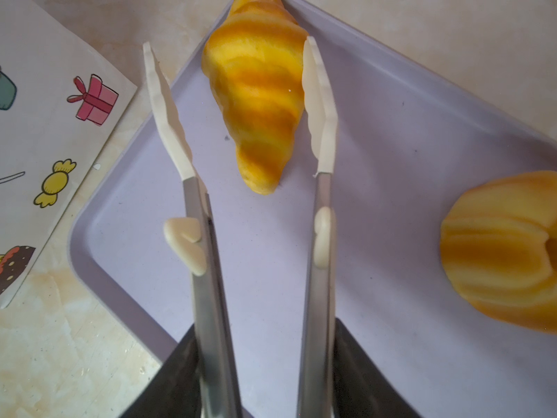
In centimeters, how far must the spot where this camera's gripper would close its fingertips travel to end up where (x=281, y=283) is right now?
7.9

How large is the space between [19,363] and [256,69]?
0.939 feet

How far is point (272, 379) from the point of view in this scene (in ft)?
0.549

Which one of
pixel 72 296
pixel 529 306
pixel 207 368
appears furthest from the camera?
pixel 72 296

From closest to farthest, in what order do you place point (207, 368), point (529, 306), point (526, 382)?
point (207, 368) → point (529, 306) → point (526, 382)

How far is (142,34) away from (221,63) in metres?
0.127

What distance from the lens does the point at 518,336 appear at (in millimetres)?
163

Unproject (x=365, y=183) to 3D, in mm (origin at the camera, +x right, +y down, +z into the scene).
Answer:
(65, -18, 180)

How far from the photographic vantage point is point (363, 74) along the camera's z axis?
0.625 feet

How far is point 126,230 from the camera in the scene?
0.186 meters

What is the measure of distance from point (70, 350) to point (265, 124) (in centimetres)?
22.7

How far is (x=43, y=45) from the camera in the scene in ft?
0.439

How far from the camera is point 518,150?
177 mm

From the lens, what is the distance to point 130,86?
19.7cm

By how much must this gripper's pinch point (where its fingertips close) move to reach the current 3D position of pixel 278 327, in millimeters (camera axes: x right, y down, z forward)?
(5, 31, 75)

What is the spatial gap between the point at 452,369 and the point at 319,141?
0.548ft

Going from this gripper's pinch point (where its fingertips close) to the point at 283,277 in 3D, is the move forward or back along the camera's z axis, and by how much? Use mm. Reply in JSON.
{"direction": "forward", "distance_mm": 79}

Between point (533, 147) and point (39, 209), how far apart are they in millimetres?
372

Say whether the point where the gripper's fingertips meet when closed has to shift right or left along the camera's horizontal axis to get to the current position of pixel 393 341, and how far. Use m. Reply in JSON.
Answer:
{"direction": "right", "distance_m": 0.083}

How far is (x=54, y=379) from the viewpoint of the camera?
0.178 meters

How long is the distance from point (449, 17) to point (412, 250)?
0.178 m

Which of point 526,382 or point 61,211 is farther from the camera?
point 61,211

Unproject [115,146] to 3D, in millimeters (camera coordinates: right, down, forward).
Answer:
(-147, -53, 199)

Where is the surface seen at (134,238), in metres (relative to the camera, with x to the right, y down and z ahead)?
(-0.119, 0.023, 0.185)

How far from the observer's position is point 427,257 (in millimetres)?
172

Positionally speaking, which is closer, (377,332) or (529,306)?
(529,306)

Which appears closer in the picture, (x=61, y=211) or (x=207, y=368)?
(x=207, y=368)
